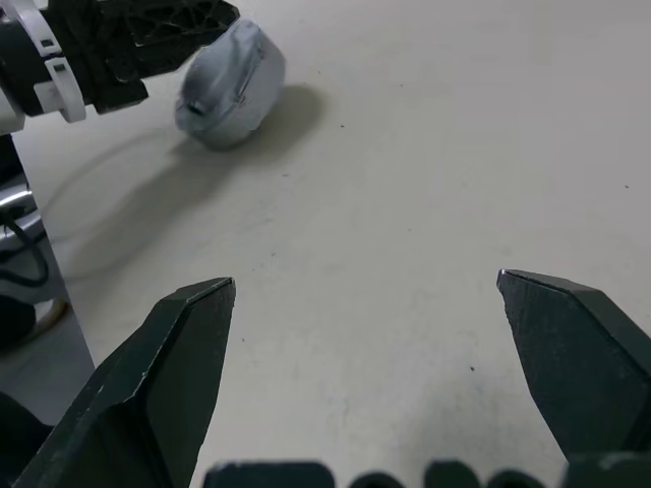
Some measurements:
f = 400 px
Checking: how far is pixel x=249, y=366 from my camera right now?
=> 17.3 centimeters
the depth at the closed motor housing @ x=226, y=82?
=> 24.9 centimeters
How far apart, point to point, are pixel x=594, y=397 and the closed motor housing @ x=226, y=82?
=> 24.5 centimeters
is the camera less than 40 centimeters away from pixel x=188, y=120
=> Yes
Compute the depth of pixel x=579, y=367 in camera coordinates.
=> 7.3 centimeters
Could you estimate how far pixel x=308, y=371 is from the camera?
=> 16.5 centimeters
